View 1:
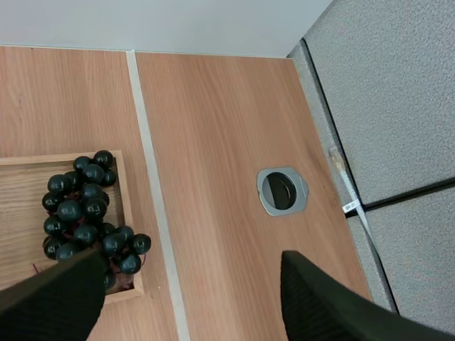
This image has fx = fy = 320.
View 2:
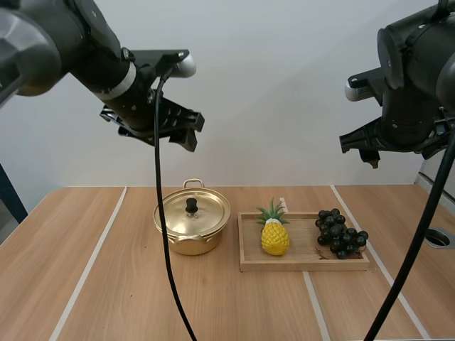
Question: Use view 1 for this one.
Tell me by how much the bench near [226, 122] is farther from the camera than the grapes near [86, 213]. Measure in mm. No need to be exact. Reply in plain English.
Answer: The extra depth of the bench near [226, 122] over the grapes near [86, 213] is 169 millimeters.

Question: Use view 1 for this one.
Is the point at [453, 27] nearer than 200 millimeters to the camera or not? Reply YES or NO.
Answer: NO

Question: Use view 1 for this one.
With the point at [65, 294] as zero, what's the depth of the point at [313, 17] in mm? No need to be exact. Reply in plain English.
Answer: Taking the point at [65, 294] as the reference, the point at [313, 17] is farther away by 370 millimeters.

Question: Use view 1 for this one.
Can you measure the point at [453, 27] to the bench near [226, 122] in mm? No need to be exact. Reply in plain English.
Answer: The bench near [226, 122] lies at a distance from the point at [453, 27] of about 278 millimeters.

